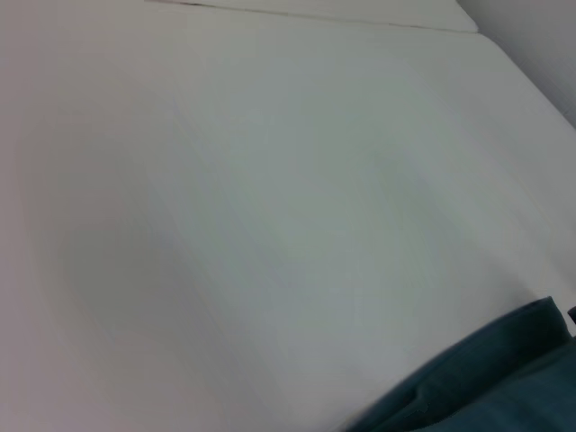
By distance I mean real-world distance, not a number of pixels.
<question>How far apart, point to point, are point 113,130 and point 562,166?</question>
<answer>0.475 meters</answer>
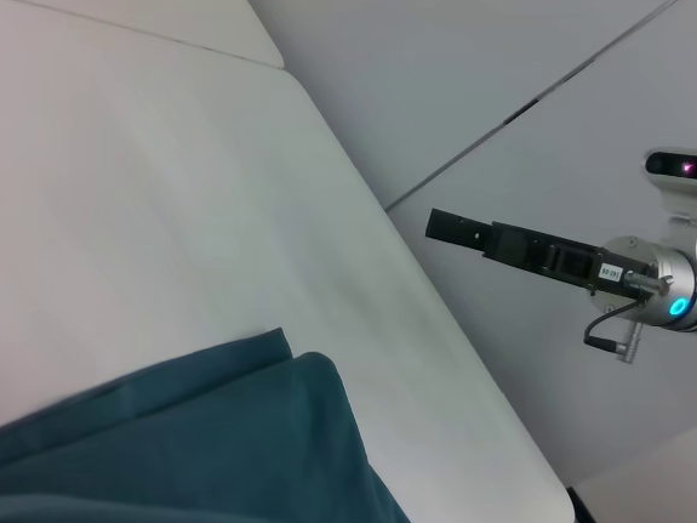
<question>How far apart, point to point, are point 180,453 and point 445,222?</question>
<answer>0.211 meters</answer>
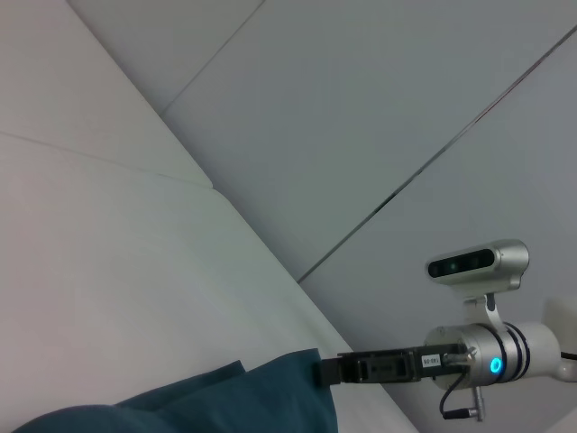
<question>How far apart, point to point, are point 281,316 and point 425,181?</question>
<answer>0.311 meters</answer>
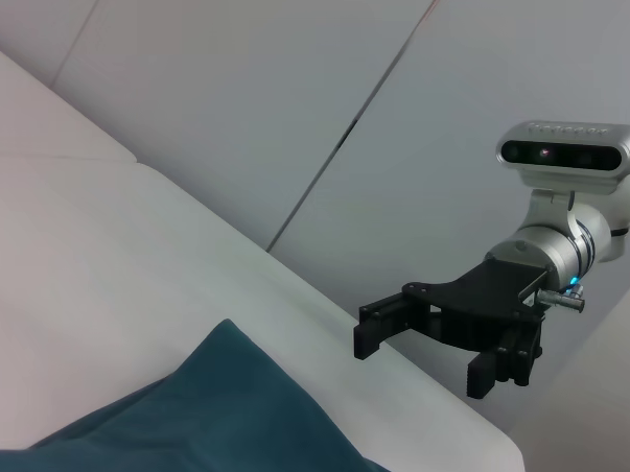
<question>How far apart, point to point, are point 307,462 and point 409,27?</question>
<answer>0.562 meters</answer>
